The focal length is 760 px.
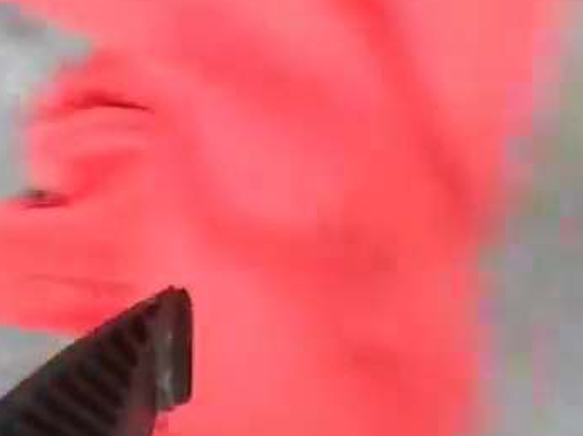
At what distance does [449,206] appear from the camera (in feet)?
0.796

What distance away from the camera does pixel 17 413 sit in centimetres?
9.5

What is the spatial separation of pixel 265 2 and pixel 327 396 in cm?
13.6

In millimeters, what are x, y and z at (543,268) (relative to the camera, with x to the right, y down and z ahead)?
(81, 16, 257)

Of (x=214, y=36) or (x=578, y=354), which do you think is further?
(x=578, y=354)

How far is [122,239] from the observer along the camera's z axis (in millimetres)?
234

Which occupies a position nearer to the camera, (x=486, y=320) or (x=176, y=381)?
(x=176, y=381)

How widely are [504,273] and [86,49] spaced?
149 mm

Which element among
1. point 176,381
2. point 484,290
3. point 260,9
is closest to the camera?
point 176,381

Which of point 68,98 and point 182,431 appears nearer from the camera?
point 68,98

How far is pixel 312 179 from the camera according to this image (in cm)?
23.3

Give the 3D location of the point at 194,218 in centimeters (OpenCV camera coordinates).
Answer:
(-3.0, 0.0, 23.4)

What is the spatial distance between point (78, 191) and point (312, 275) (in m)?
0.078

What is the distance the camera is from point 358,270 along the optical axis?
24.8 centimetres

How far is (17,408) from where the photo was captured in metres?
0.096

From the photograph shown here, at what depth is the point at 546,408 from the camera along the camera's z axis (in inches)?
11.11

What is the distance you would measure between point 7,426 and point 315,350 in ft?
0.567

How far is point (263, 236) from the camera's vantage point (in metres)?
0.239

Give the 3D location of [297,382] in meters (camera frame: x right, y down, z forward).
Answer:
(0.002, 0.056, 0.264)

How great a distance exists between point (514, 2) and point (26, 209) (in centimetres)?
15.4

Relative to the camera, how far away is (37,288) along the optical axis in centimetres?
23.7

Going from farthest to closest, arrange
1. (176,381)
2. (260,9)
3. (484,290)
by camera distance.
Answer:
(484,290)
(260,9)
(176,381)

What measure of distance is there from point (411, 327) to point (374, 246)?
3.4 centimetres
